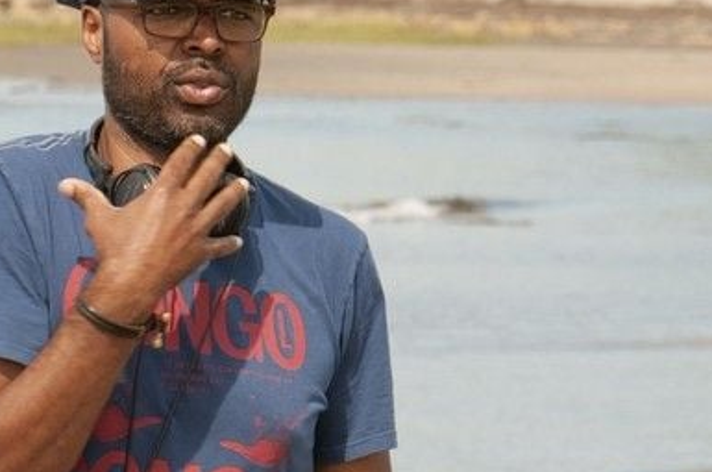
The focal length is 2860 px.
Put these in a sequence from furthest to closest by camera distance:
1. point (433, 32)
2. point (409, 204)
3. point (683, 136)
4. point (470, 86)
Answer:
1. point (433, 32)
2. point (470, 86)
3. point (683, 136)
4. point (409, 204)

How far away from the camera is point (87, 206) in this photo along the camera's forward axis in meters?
2.70

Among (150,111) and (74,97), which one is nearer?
(150,111)

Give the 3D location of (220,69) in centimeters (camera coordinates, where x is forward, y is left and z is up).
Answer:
(292, 14, 17)

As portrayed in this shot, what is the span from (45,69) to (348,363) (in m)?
26.8

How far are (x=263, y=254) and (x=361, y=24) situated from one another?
104 ft

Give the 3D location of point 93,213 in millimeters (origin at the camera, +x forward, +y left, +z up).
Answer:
(2693, 248, 21)

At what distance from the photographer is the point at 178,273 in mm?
2669

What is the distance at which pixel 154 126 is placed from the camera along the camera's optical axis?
9.51ft

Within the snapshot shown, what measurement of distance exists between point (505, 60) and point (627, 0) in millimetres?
5914

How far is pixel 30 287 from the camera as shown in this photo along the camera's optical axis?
9.28 ft

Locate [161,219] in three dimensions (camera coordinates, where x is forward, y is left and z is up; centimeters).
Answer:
(266, 18, 2)

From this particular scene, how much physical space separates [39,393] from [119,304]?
0.11 metres

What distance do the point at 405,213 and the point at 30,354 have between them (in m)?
13.9

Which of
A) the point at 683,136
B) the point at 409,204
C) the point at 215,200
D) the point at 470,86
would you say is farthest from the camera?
the point at 470,86

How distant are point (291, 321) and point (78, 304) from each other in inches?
14.0

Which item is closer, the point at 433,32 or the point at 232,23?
the point at 232,23

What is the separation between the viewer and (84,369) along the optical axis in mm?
2631

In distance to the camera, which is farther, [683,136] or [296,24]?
[296,24]

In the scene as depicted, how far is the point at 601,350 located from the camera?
11576mm

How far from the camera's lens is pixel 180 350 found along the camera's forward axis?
2.88 m

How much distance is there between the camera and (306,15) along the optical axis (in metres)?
34.9

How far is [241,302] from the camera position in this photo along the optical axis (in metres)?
2.93
